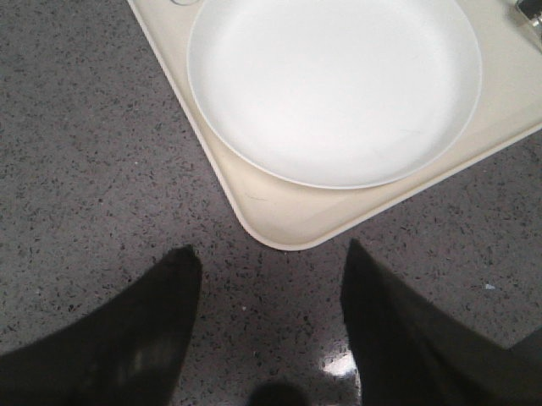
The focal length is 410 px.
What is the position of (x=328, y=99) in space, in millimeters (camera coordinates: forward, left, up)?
(273, -37, 56)

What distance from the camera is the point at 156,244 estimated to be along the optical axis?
241 millimetres

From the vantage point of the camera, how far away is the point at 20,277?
23.4cm

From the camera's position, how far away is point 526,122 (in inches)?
10.53

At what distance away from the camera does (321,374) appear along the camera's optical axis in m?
0.215

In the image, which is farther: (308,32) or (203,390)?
(308,32)

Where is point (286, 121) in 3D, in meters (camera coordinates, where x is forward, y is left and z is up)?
(0.267, -0.010, 0.041)

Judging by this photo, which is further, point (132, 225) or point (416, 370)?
point (132, 225)

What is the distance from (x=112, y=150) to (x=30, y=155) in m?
0.051

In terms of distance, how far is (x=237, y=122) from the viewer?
0.267 m

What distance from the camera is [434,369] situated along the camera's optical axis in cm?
7.1

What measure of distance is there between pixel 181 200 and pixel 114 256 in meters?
0.049

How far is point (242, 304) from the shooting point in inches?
8.98

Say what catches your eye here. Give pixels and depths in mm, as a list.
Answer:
- plate (335, 84): 278 mm

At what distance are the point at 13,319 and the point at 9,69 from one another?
167mm

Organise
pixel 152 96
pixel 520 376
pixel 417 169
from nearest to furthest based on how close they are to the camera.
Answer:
pixel 520 376 < pixel 417 169 < pixel 152 96

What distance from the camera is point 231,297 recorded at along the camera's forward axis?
23.0cm

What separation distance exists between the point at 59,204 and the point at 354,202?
0.176m
